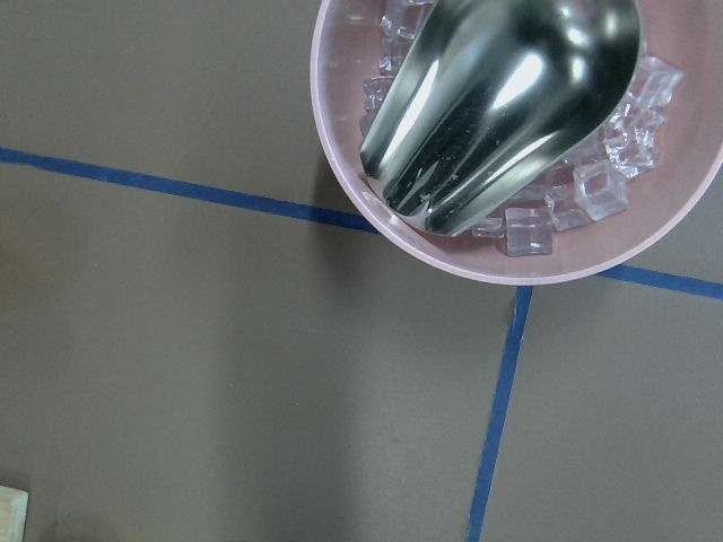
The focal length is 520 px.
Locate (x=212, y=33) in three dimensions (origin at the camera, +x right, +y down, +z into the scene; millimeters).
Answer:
(-99, -157, 346)

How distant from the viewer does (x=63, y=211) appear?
0.358 m

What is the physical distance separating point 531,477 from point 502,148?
22.0 cm

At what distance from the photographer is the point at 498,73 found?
0.852 ft

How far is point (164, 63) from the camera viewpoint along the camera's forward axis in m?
0.349

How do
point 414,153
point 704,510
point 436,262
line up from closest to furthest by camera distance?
point 436,262 → point 414,153 → point 704,510

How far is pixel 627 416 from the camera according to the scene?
34.1 centimetres

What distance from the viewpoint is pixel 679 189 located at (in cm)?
25.5

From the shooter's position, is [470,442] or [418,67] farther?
[470,442]

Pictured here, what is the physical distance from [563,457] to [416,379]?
0.359 feet

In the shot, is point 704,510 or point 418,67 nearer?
point 418,67

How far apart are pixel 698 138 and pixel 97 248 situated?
0.366m

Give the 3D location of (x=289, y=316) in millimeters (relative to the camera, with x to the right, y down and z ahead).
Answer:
(-49, 32, 352)

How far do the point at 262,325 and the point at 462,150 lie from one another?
17.6 cm

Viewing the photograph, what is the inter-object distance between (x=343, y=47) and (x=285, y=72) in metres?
0.079

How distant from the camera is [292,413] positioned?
0.356 metres

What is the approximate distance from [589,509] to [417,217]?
23.2cm

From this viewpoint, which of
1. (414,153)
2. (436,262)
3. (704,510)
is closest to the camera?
(436,262)

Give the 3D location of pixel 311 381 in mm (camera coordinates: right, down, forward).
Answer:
(-35, 76, 354)

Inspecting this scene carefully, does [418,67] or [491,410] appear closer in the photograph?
[418,67]

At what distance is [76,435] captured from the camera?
1.200ft

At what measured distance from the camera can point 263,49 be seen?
34.5cm

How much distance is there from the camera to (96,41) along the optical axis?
351mm
